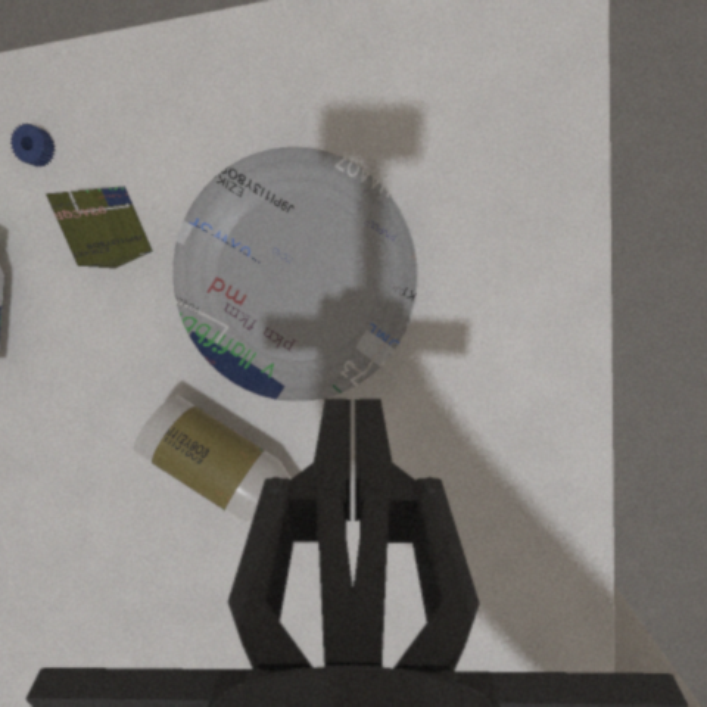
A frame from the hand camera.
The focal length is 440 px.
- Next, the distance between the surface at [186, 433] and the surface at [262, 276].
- 12.1 cm
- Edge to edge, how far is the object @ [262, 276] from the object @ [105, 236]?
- 3.0 cm
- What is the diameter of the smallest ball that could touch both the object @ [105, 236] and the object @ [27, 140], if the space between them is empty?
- 4.1 cm
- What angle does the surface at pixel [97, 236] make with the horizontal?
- 49 deg
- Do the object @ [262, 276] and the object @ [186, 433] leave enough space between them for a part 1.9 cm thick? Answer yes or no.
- yes
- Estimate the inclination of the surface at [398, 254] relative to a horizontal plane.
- 28 deg
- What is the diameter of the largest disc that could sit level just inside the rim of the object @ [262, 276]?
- 16.8 cm
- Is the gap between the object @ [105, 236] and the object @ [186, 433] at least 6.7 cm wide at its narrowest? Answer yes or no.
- yes
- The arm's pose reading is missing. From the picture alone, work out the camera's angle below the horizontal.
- 79 deg
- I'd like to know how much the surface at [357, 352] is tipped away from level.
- 26 deg
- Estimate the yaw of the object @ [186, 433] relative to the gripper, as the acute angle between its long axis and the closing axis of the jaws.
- 32 deg
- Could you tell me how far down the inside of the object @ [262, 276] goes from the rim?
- 1.4 cm
